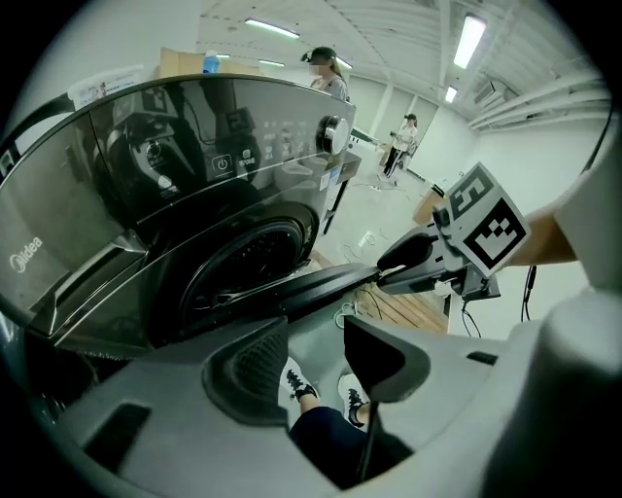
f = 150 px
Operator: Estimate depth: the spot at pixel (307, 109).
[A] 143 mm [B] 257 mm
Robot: [A]
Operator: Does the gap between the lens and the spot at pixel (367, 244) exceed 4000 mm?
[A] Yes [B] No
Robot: [B]
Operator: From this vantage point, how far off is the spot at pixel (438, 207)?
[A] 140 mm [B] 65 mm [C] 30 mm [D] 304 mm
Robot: [A]
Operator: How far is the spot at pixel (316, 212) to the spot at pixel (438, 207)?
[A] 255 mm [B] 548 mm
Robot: [A]
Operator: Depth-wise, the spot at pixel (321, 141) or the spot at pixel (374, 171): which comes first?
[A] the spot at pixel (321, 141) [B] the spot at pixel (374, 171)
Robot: [A]
